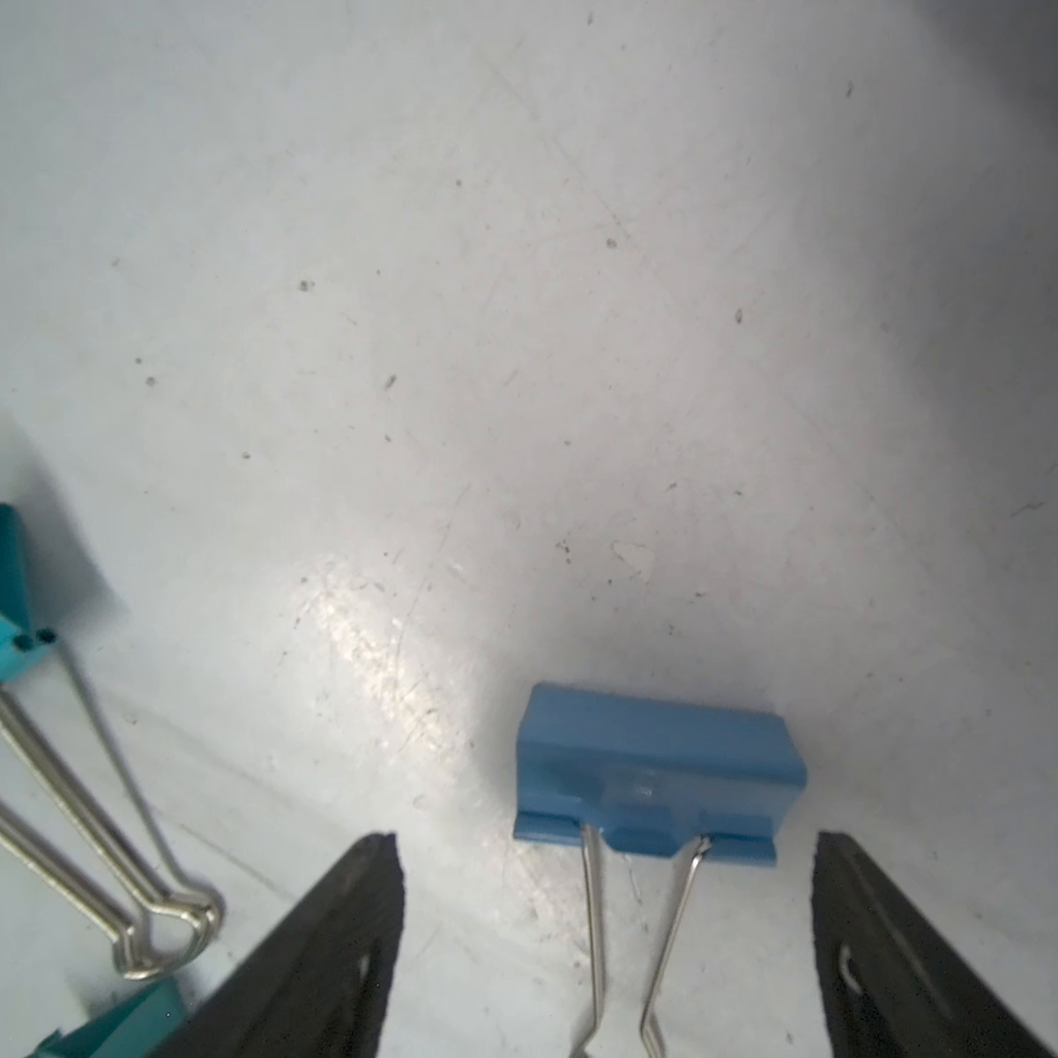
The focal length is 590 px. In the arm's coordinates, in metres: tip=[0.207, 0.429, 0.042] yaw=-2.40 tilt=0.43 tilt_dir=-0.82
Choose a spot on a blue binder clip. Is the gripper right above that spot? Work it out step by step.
Blue binder clip: pixel (655, 775)
Spot straight below the gripper: (610, 819)
Error right in the image ~ 0.008 m
Error up in the image ~ 0.009 m
Image right, in the arm's axes = (cos(yaw), sin(yaw)) = (cos(-2.40), sin(-2.40)) = (-0.737, -0.675)
Image up, in the arm's axes = (-sin(yaw), cos(yaw)) = (0.675, -0.737)
Move = error right * image right + error up * image up = 0.008 * (-0.737, -0.675) + 0.009 * (0.675, -0.737) = (0.000, -0.012) m
Goal = tip + move = (0.207, 0.429) + (0.000, -0.012) = (0.207, 0.417) m
Length of the move = sqrt(0.000**2 + (-0.012)**2) = 0.012 m
Lined up (within 0.02 m)? 0.012 < 0.02, so yes
